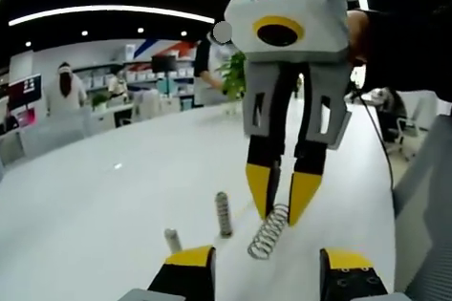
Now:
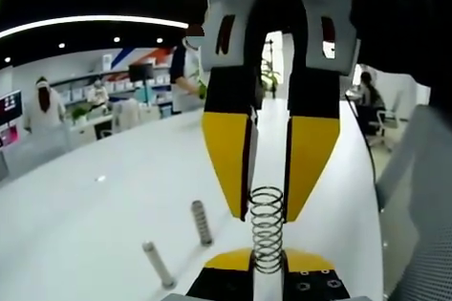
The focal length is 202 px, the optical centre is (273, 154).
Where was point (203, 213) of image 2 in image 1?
[226, 205]
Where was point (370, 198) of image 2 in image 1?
[386, 202]
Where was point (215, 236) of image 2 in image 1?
[234, 229]
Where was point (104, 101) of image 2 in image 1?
[124, 91]
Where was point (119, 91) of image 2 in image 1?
[141, 81]
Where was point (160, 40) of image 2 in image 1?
[184, 33]
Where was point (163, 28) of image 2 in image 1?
[188, 21]
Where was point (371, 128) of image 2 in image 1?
[390, 135]
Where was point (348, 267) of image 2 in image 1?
hidden
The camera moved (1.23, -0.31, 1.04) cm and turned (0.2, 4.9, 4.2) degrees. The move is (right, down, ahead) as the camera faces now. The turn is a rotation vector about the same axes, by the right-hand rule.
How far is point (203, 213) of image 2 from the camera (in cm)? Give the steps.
Same point in image 1: (226, 205)
Lens distortion: too large to triangulate
Estimated depth ≈ 21.0 cm
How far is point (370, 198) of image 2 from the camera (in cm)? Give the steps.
Same point in image 1: (386, 202)
Lens distortion: too large to triangulate
Estimated depth ≈ 30.1 cm
